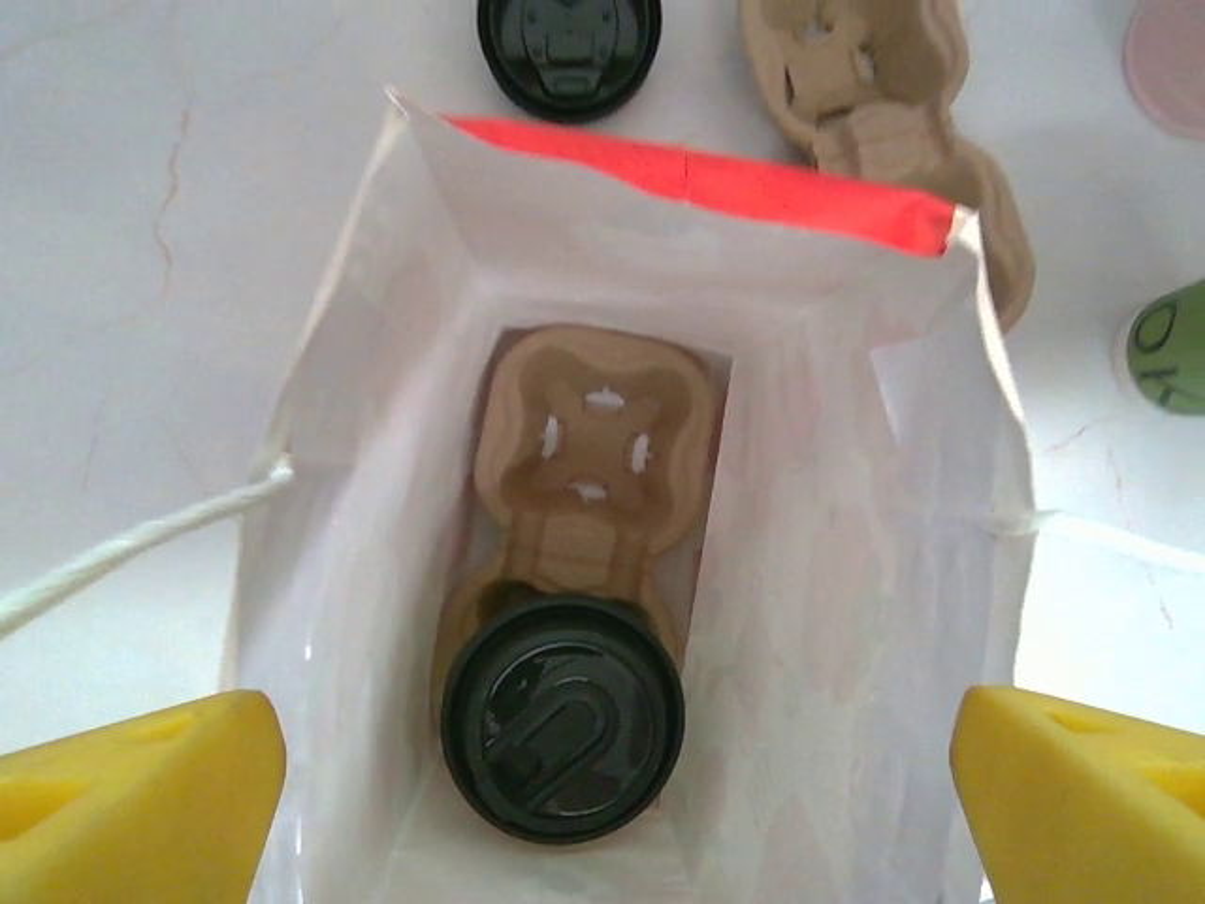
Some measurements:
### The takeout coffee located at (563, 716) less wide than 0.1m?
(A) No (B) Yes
(B)

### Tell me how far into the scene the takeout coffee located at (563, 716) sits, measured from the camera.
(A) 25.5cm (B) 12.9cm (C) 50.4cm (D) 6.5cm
(A)

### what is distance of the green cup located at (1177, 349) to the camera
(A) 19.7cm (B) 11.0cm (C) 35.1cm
(C)

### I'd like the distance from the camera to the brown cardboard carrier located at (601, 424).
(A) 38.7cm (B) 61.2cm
(A)

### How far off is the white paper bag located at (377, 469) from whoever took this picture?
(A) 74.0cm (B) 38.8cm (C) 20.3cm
(C)

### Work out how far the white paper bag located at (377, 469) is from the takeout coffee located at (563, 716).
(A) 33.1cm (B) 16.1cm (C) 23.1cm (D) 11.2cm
(D)

